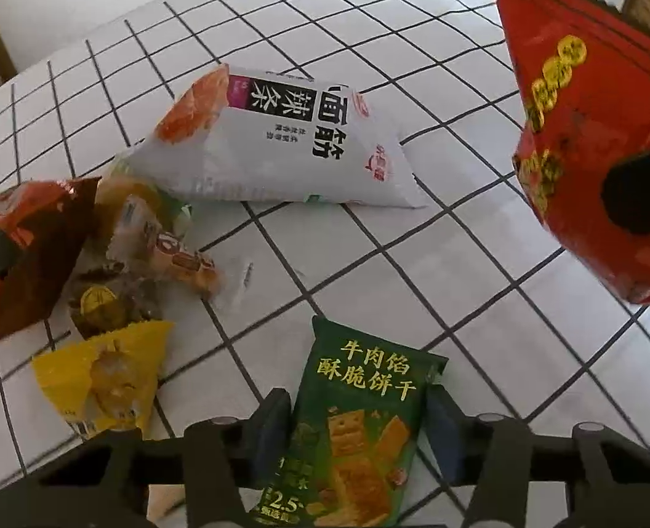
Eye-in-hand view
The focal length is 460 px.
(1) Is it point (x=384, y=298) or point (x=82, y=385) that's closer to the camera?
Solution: point (x=82, y=385)
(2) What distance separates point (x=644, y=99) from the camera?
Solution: 82mm
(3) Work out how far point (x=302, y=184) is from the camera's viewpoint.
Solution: 195mm
